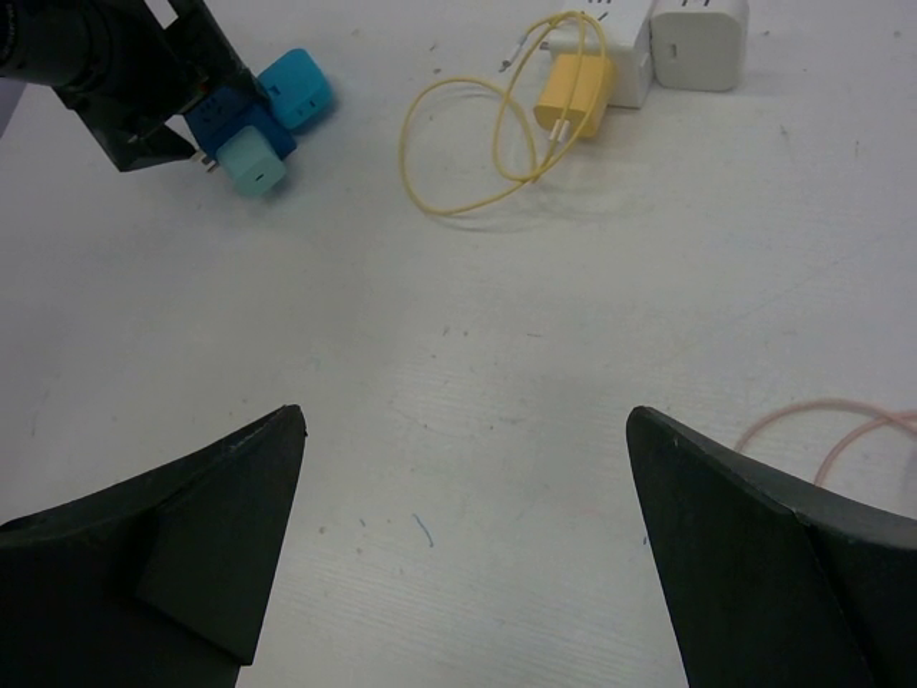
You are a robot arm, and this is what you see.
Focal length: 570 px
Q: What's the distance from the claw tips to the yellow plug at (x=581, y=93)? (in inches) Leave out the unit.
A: 11
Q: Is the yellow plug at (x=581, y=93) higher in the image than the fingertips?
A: yes
